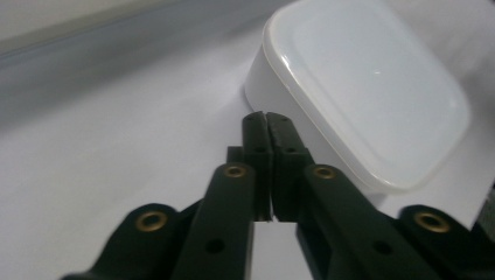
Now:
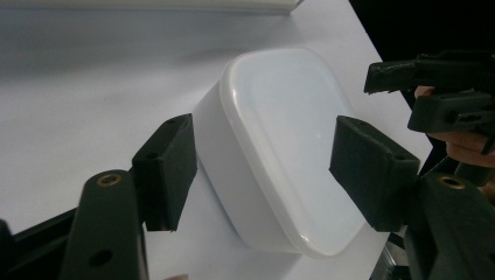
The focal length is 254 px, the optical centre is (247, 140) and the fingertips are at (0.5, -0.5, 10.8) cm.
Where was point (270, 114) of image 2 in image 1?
[320, 64]
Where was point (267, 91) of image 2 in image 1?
[313, 41]
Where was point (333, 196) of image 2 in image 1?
[406, 132]
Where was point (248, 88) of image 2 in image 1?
[291, 43]
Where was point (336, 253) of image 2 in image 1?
[415, 184]
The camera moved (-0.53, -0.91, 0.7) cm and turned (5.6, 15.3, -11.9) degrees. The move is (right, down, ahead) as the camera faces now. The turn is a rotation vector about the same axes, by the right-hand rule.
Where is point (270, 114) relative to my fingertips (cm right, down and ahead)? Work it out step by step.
Same point in image 1: (320, 64)
Lens distortion: small, but there's too little parallax to triangulate reliably
Estimated depth ~ 14.2 cm
Right of the camera = (x - centre x) * depth / focal length = (270 - 247) * 14.2 / 254 = 1.3 cm
Down from the camera = (y - centre y) * depth / focal length = (114 - 140) * 14.2 / 254 = -1.5 cm
Offset = (right, down, depth) - fingertips = (1.3, -1.5, 14.2) - (0.5, -0.5, 10.8) = (0.8, -1.0, 3.4) cm
Between the fingers? no
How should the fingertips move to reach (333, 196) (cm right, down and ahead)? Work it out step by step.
Same point in image 1: (406, 132)
Lens distortion: small
With the camera's turn undone = (406, 132) rotated by (-5.6, -15.3, 11.9) degrees = (321, 179)
Shift in y = 179 - 196 = -17 px
Pixels from centre = 179 - 140 = 39 px
Depth = (focal length * move down - pixels from centre * move ahead) / shift = (254 * (-0.91) - 39 * 0.7) / (-17) = (-231.14 - 27.3) / (-17) = -258.44 / (-17) = 15.2 cm
Right of the camera = (x - centre x) * depth / focal length = (333 - 247) * 15.2 / 254 = 5.1 cm
Down from the camera = (y - centre y) * depth / focal length = (196 - 140) * 15.2 / 254 = 3.4 cm
Offset = (right, down, depth) - fingertips = (5.1, 3.4, 15.2) - (0.5, -0.5, 10.8) = (4.6, 3.9, 4.4) cm
Between the fingers? no
